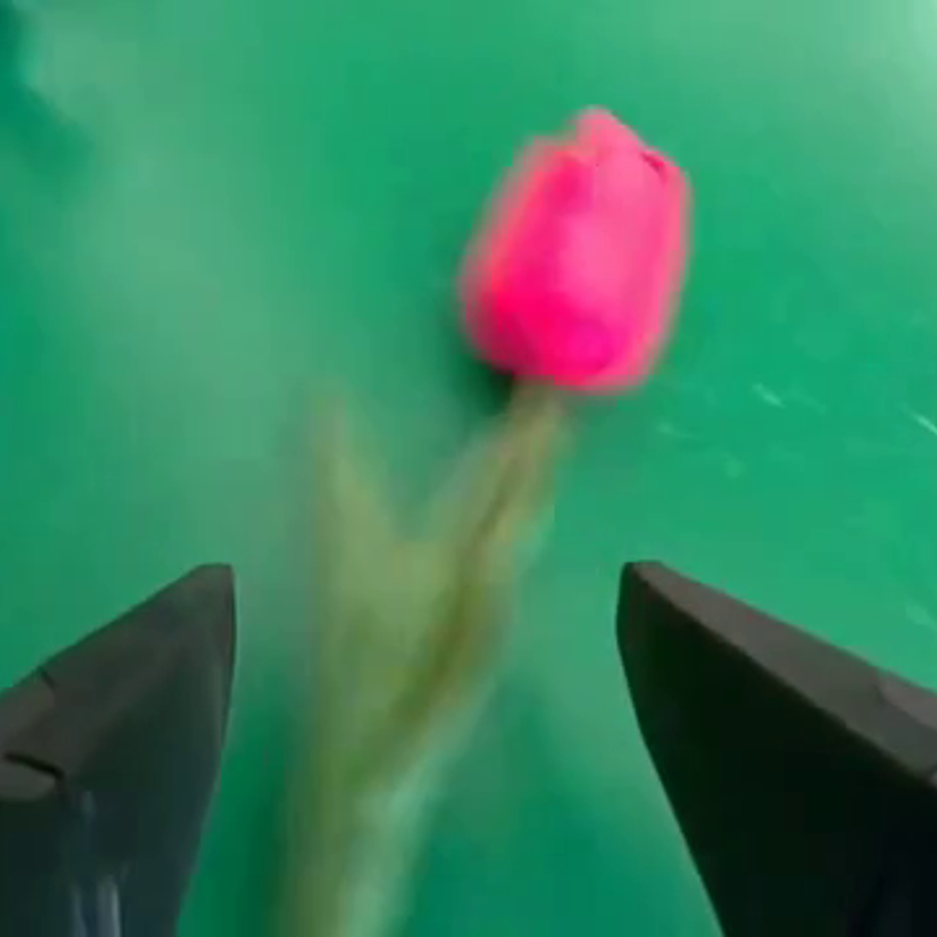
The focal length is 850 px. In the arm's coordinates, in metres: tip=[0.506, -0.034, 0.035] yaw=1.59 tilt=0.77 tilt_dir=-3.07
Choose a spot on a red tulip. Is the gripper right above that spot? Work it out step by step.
Red tulip: at (579, 248)
Where the gripper would land: (417, 653)
Error right in the picture ≈ 0.028 m
Error up in the picture ≈ 0.059 m
Picture right, in the arm's axes = (cos(yaw), sin(yaw)) = (cos(1.59), sin(1.59)) = (-0.019, 1.000)
Picture up, in the arm's axes = (-sin(yaw), cos(yaw)) = (-1.000, -0.019)
Move = error right * picture right + error up * picture up = 0.028 * (-0.019, 1.000) + 0.059 * (-1.000, -0.019) = (-0.060, 0.027) m
Goal = tip + move = (0.506, -0.034) + (-0.060, 0.027) = (0.446, -0.007) m
Length of the move = sqrt((-0.060)^2 + 0.027^2) = 0.066 m
Lined up (within 0.02 m)? 0.066 >= 0.02, so no
